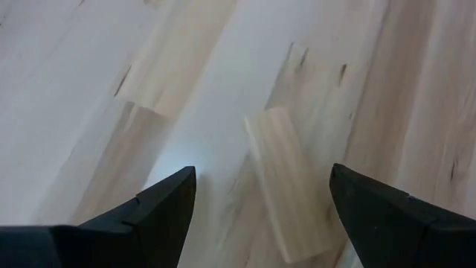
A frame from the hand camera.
(1) fingers to the tan wooden block at <285, 182> how far
Measure in millimeters. Just the number.
Solution: 33
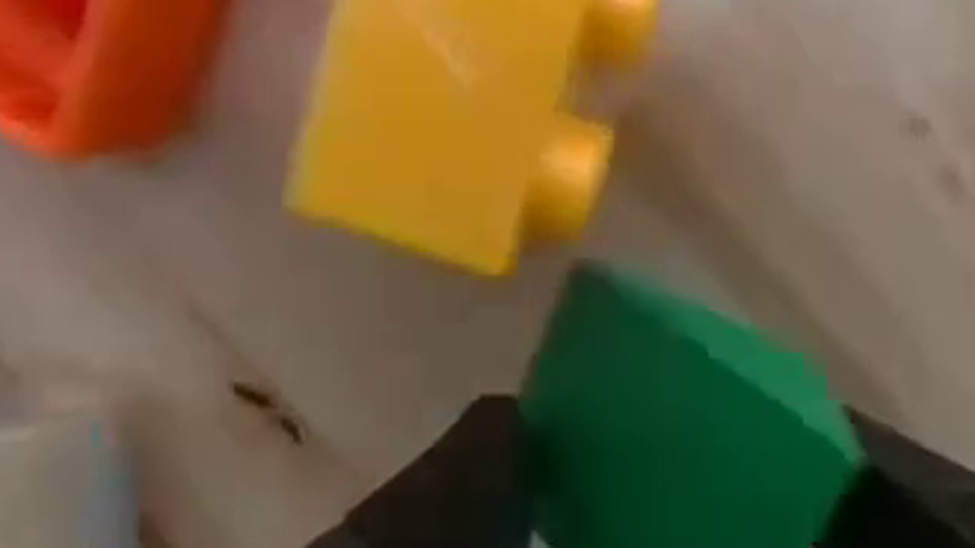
(2) fingers to the yellow studded block at <463, 48> how far
Measure in millimeters. Just the number.
Solution: 52
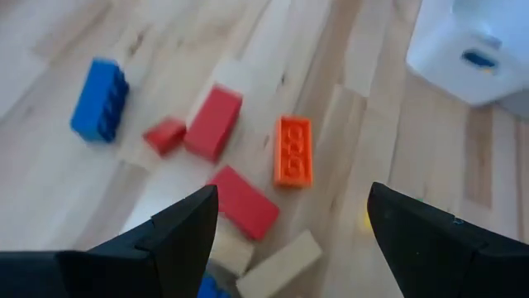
(3) fingers to the orange block at <293, 149> how far
Measure in millimeters. Just the number.
Solution: 150
